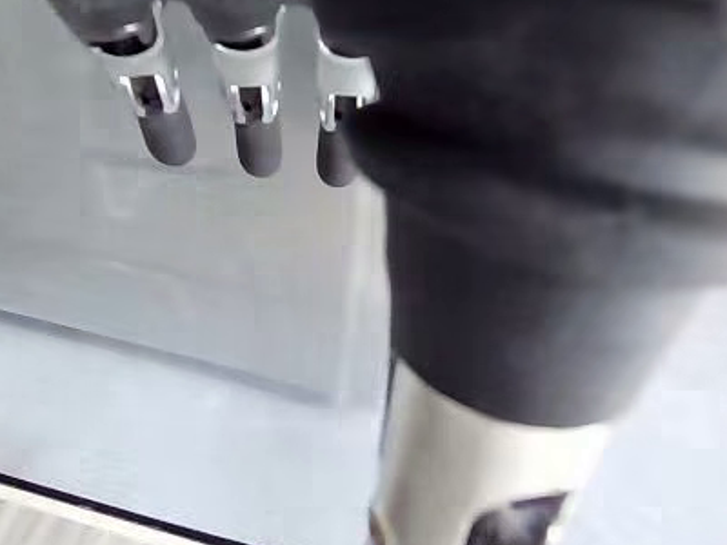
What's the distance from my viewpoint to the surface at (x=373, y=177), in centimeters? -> About 6.6 centimeters from the camera.
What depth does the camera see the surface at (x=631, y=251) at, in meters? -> The camera is 0.062 meters from the surface at (x=631, y=251).
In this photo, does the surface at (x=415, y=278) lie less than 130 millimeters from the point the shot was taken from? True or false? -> true
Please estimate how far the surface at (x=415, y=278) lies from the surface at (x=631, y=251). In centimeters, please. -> It's about 2.5 centimeters.
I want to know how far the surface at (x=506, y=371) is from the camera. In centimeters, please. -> 7.5 centimeters, roughly.
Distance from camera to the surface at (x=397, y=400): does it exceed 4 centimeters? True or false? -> true
